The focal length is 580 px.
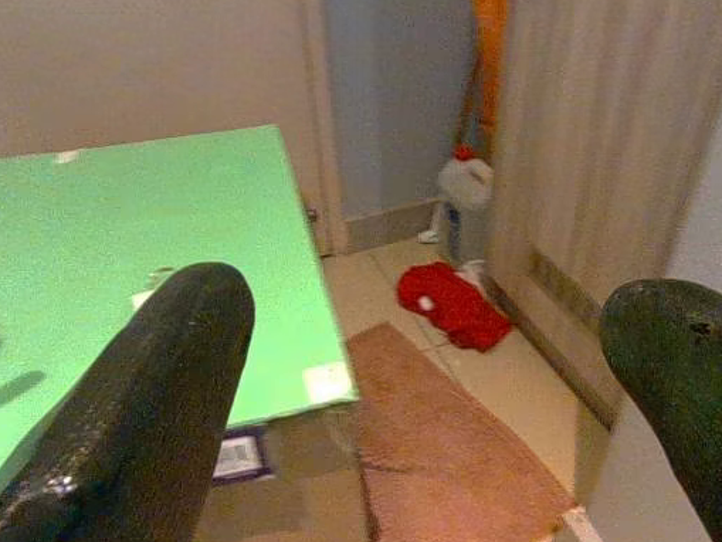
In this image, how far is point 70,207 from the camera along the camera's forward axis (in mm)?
563

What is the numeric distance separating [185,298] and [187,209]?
484mm

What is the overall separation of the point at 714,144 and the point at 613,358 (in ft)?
1.344

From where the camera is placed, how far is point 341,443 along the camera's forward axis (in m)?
0.377

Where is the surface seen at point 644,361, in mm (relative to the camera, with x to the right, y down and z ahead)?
(45, 14, 89)

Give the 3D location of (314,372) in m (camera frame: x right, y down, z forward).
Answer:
(-0.029, 0.063, 0.359)

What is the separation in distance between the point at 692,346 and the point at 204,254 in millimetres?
436

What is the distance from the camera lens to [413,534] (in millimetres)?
820

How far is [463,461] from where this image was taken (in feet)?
2.965

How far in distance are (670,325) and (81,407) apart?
0.077 m

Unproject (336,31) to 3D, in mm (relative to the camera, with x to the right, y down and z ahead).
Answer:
(-47, -455, 1089)

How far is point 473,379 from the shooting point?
3.422 ft

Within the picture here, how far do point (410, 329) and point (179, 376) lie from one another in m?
1.096

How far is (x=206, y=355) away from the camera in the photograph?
0.269 feet

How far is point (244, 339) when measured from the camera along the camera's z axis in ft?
0.330

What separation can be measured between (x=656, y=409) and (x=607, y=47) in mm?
724

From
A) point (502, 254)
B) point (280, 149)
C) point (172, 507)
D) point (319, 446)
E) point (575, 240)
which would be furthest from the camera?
point (502, 254)

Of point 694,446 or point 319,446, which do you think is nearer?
point 694,446

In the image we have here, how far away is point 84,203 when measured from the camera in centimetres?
57.1

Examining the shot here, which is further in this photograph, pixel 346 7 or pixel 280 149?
pixel 346 7

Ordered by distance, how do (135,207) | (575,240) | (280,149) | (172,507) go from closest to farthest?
(172,507) < (135,207) < (280,149) < (575,240)

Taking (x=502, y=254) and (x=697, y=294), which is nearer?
(x=697, y=294)

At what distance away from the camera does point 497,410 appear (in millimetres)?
982
